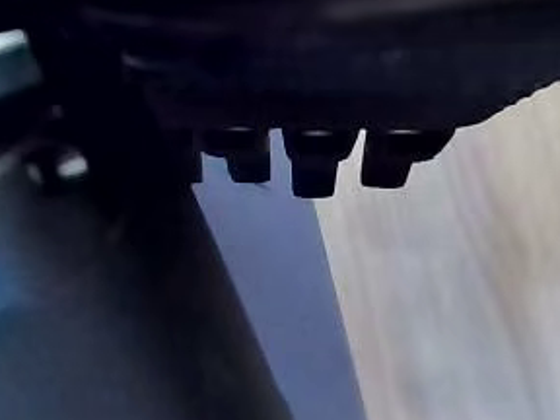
the camera and the point at column 20, row 275 more than 2.4 cm apart? Answer: yes
How far from the camera would you say the point at column 240, row 59 is? A rough figure will do. Answer: I'd say 6 cm.
need distance the point at column 362, row 282 to the point at column 240, row 59
A rough figure will do. Answer: It comes to 36 cm.
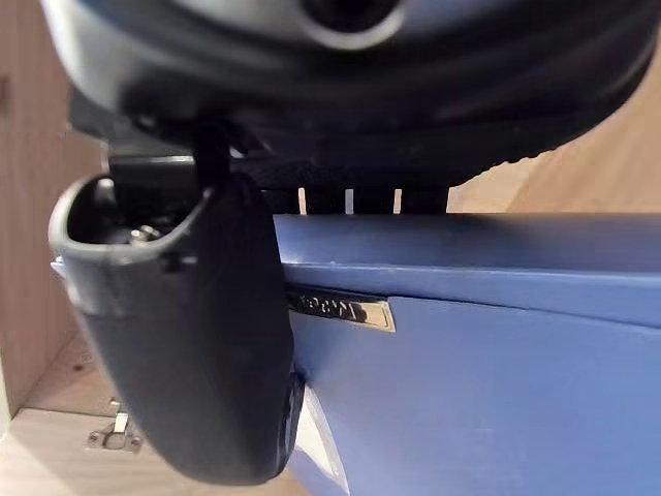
the camera and the point at column 63, row 354 more than 80 cm apart? Answer: no
How far from the camera would you say the folder near column 496, row 382 is? A rough figure will do. Answer: I'd say 7 cm.
need distance the point at column 63, row 354 to the folder near column 496, row 382
A rough figure will do. Answer: It comes to 59 cm.
